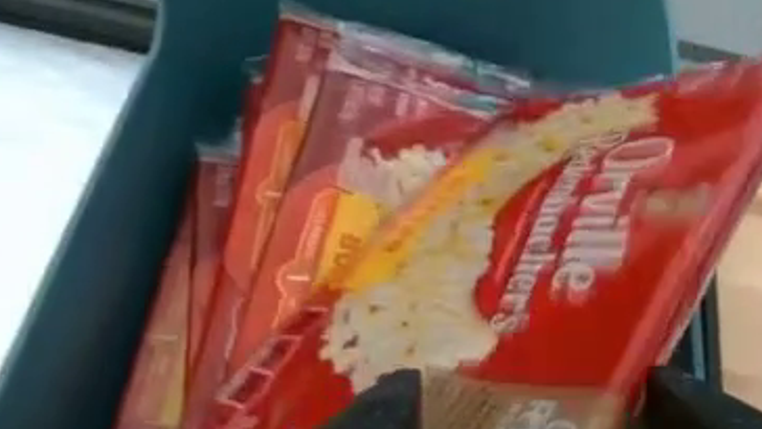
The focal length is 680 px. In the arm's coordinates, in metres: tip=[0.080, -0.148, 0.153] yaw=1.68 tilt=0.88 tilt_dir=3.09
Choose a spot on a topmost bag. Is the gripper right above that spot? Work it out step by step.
Topmost bag: pixel (568, 256)
Going straight down, the gripper lands at: (529, 393)
Error right in the image ~ 0.010 m
Error up in the image ~ 0.029 m
Image right, in the arm's axes = (cos(yaw), sin(yaw)) = (cos(1.68), sin(1.68)) = (-0.109, 0.994)
Image up, in the arm's axes = (-sin(yaw), cos(yaw)) = (-0.994, -0.109)
Move = error right * image right + error up * image up = 0.010 * (-0.109, 0.994) + 0.029 * (-0.994, -0.109) = (-0.030, 0.007) m
Goal = tip + move = (0.080, -0.148) + (-0.030, 0.007) = (0.050, -0.141) m
Distance to move = sqrt((-0.030)**2 + 0.007**2) = 0.031 m
Lined up (within 0.02 m)? 0.031 >= 0.02, so no
